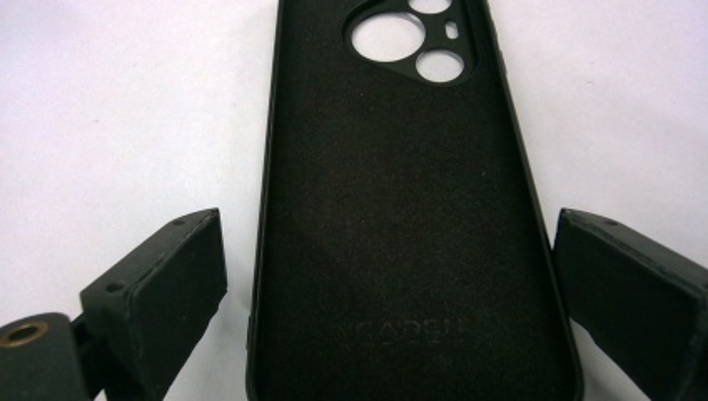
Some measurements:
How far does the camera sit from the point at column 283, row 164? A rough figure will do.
0.12 m
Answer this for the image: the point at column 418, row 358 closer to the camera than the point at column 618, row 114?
yes
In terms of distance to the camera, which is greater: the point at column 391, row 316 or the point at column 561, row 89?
the point at column 561, row 89
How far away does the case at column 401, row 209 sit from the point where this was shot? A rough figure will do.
0.10 m
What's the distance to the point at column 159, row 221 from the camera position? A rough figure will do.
0.12 m
